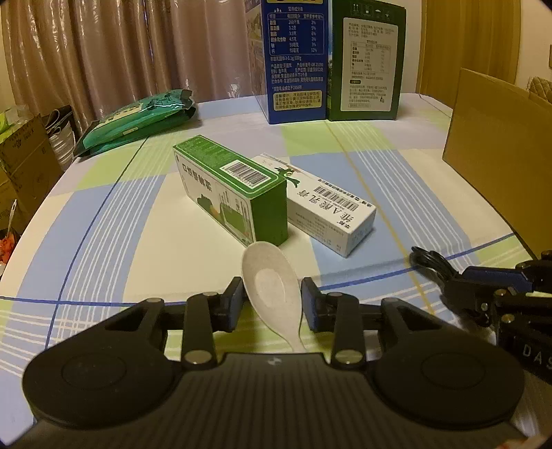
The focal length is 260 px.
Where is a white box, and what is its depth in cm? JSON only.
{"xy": [330, 214], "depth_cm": 18.0}
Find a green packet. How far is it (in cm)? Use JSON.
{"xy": [137, 116], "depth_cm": 34.6}
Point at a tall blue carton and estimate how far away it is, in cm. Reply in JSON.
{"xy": [286, 31], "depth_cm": 27.8}
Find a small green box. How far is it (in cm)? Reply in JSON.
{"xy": [238, 192], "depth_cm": 15.6}
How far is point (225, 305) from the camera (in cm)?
10.8
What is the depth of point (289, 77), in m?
0.33
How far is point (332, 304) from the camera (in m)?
0.10
